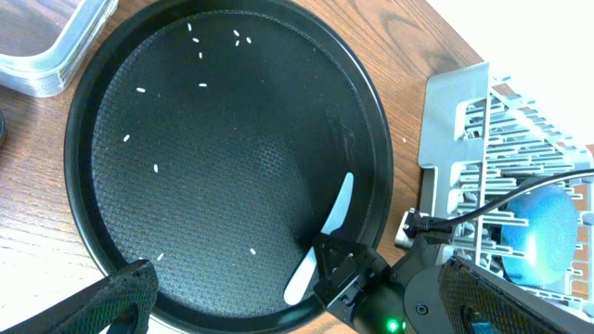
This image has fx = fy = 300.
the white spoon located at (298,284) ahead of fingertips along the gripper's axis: 17.4 cm.
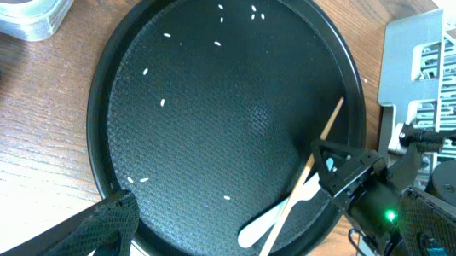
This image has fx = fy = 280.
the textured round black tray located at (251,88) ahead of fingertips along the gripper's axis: 24.4 cm.
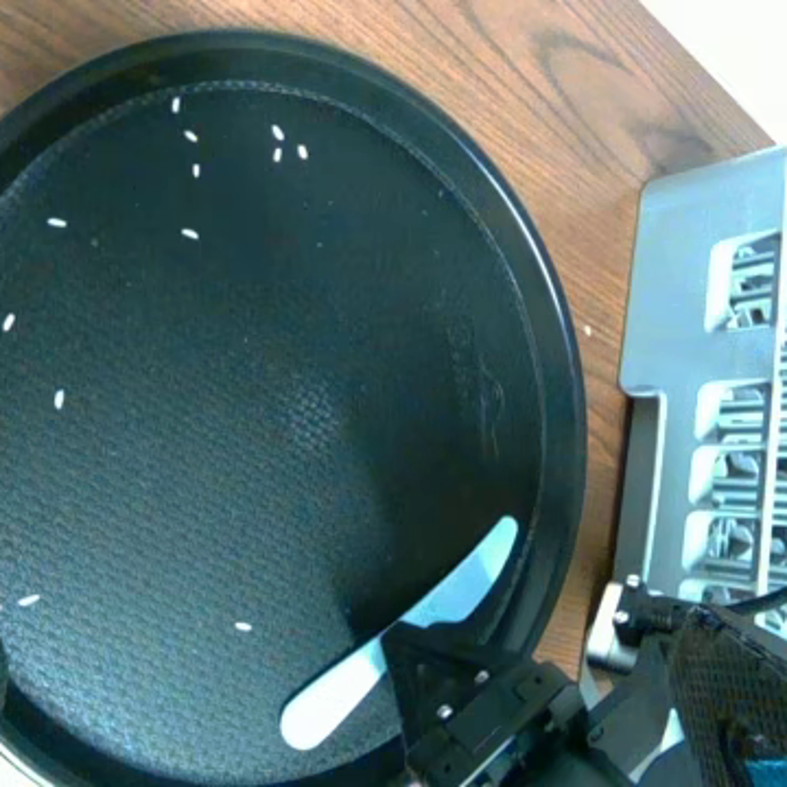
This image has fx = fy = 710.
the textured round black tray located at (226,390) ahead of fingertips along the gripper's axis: 21.7 cm.
